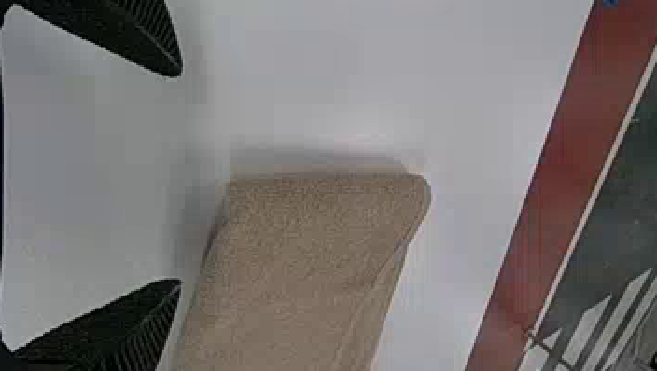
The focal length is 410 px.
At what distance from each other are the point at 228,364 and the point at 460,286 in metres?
0.297

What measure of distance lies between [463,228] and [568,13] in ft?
0.758

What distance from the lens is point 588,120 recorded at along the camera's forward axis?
2195mm

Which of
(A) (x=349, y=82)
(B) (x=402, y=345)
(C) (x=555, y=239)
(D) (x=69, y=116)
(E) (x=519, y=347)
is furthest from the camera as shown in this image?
(E) (x=519, y=347)

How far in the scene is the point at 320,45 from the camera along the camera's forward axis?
0.254 meters

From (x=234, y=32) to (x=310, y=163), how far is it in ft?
0.344

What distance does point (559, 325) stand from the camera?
11.584ft

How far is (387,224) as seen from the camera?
12.90 inches

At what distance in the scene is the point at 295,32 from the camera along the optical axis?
24.2cm

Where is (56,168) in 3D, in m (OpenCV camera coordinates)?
(-0.139, -0.009, 0.211)

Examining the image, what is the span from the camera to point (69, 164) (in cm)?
21.3

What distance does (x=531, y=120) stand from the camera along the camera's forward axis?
0.406m

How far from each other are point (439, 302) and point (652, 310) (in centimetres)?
684.3

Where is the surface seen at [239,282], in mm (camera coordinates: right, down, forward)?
(-62, 68, 286)

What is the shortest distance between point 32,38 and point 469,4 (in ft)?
0.902

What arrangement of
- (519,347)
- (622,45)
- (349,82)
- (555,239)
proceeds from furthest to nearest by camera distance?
(519,347) > (555,239) > (622,45) > (349,82)

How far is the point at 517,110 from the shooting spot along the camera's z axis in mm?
389

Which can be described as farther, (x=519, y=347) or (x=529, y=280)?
(x=519, y=347)

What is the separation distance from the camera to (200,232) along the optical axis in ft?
0.892

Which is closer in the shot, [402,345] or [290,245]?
[290,245]

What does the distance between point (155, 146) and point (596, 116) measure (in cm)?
259.7

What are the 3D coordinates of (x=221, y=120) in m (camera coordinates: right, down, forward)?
(-0.064, -0.039, 0.244)
